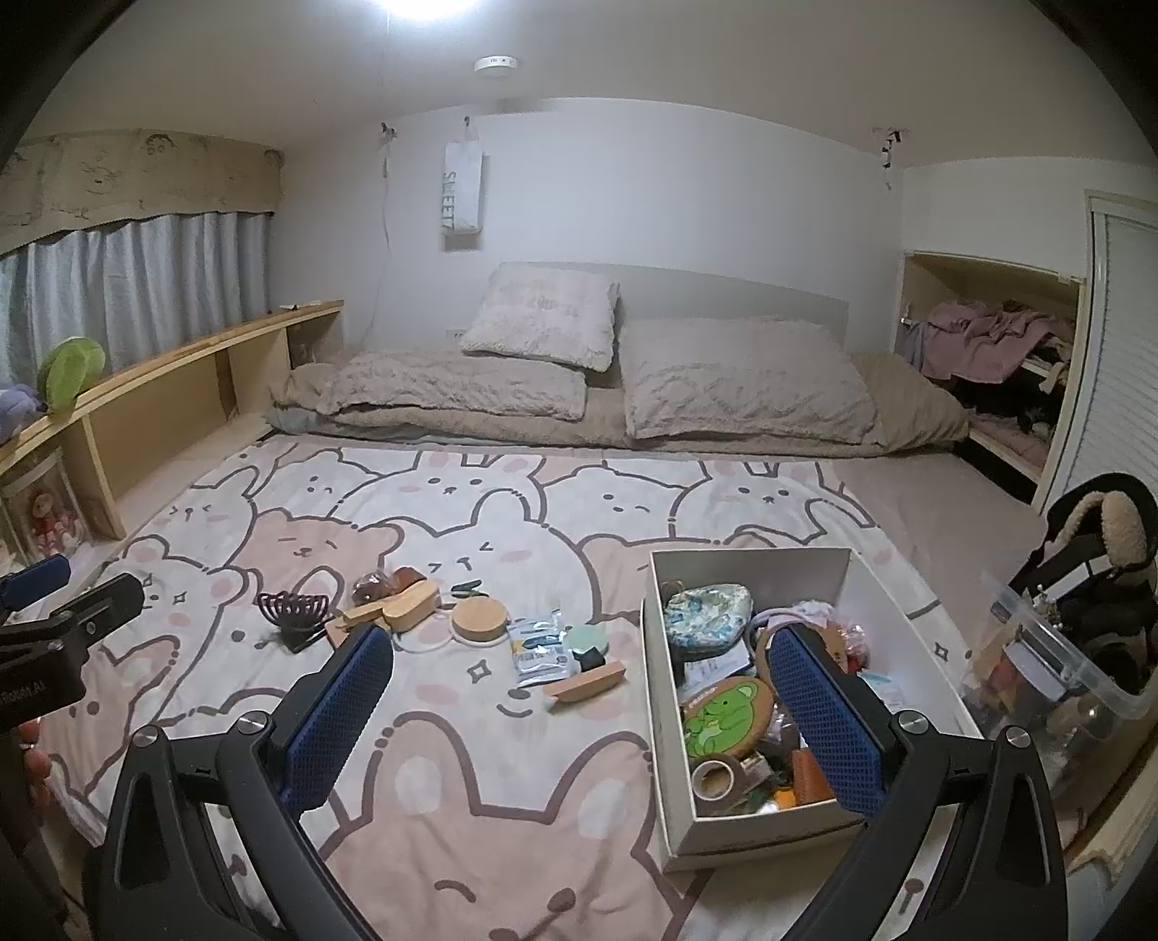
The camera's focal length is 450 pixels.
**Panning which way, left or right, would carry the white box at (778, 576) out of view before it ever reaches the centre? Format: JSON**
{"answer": "left"}

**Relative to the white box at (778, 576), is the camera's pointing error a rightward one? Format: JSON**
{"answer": "no"}

